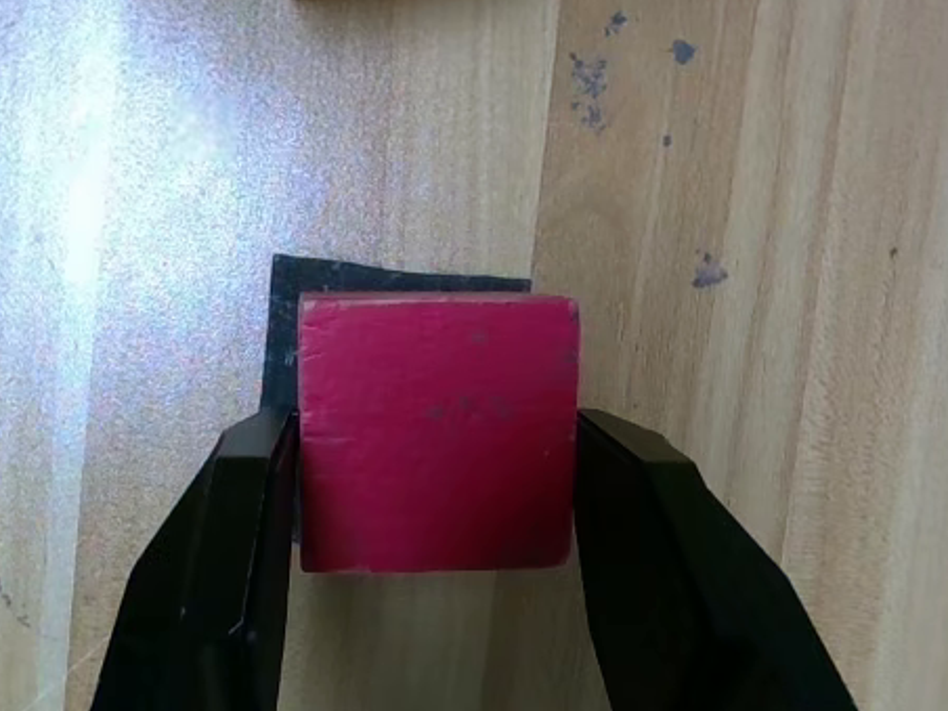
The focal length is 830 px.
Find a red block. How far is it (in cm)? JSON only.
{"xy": [437, 431], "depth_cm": 11.5}
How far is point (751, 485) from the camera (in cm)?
16.2
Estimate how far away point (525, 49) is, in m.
0.154
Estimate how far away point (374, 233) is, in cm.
15.4
